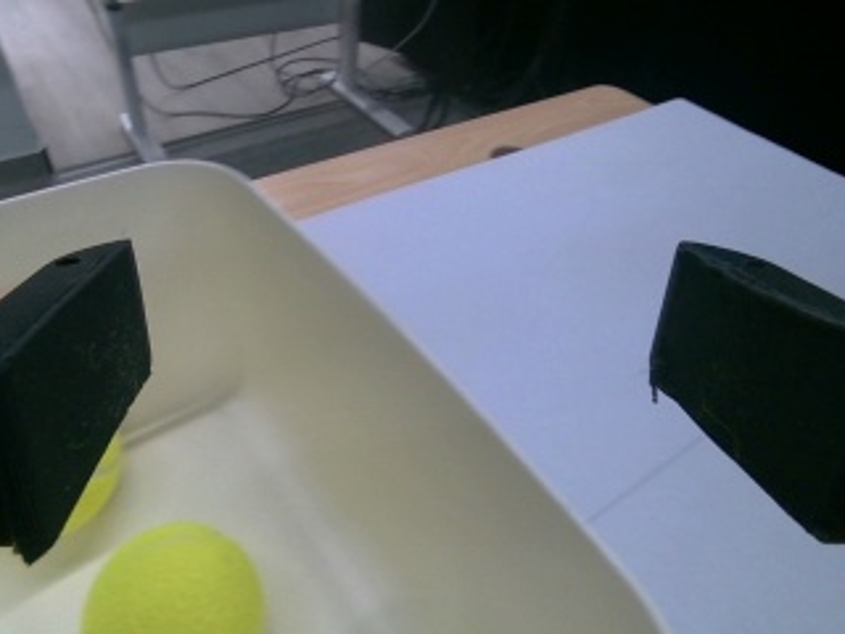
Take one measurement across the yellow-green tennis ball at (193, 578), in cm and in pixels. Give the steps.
True size ≈ 6.5 cm
Edge pixels: (99, 578), (257, 578)
Size in pixels = 257 − 99 = 158 px
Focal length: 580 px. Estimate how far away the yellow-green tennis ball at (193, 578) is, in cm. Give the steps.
Depth = focal length × true size ÷ size in pixels = 580 × 6.5 ÷ 158 = 23.9 cm
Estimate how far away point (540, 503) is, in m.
0.15
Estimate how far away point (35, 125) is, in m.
1.87
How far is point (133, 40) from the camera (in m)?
1.61
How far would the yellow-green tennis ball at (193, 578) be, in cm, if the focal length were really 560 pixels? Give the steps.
Depth = focal length × true size ÷ size in pixels = 560 × 6.5 ÷ 158 = 23.0 cm
